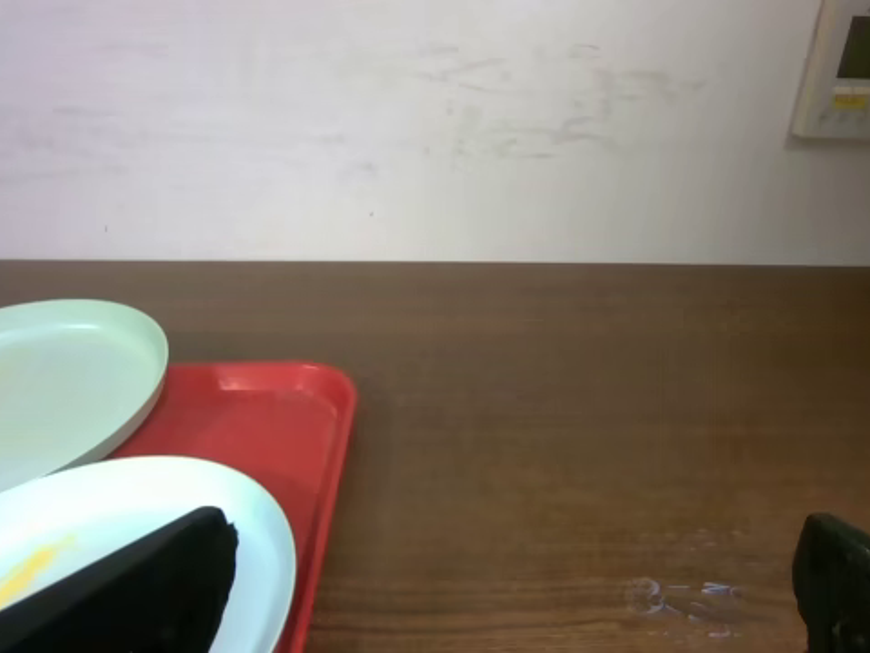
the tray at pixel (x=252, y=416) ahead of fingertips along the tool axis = 25.2cm
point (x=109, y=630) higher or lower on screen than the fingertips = lower
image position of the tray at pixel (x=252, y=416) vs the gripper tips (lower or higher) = higher
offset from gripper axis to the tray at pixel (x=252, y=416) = left: 17.1cm / down: 14.4cm
